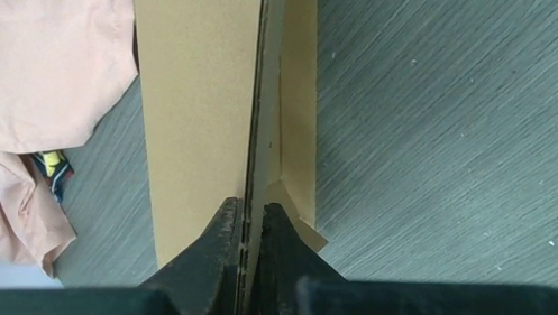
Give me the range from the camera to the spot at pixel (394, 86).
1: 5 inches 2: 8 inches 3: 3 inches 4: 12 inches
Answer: 4: 12 inches
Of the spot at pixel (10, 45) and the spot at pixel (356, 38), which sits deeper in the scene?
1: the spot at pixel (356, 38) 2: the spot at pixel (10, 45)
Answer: 2: the spot at pixel (10, 45)
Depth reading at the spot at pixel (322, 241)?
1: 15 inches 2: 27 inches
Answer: 1: 15 inches
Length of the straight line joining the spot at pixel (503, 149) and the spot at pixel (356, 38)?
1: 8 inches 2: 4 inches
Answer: 2: 4 inches
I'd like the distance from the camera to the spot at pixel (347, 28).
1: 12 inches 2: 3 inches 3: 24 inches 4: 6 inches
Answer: 1: 12 inches
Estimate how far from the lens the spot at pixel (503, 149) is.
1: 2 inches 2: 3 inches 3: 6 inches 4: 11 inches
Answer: 4: 11 inches
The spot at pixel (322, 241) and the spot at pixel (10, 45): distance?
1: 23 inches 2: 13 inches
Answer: 2: 13 inches
